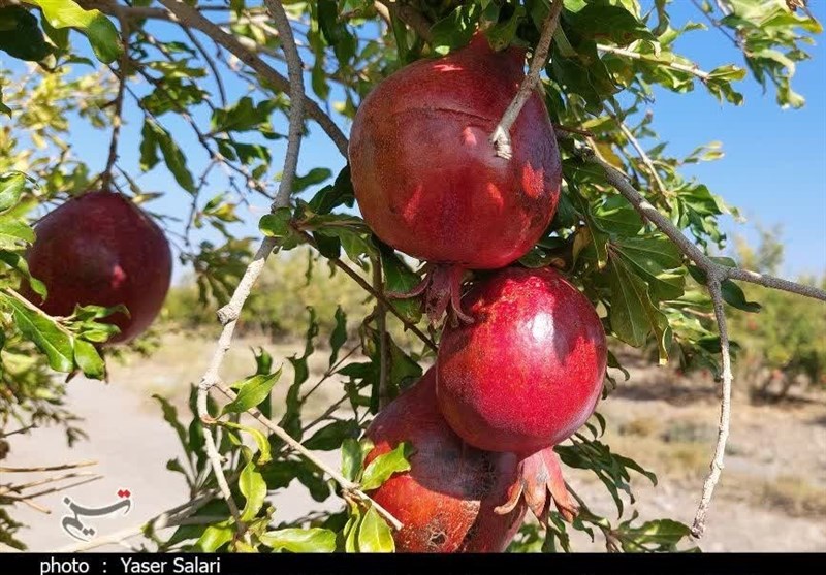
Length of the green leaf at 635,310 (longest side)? around 0.054 meters
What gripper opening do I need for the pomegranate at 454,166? around 0.090 meters
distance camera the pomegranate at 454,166 around 0.508 meters
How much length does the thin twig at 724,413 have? around 0.102 meters
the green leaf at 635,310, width around 0.021 meters
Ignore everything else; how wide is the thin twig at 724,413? around 0.004 meters
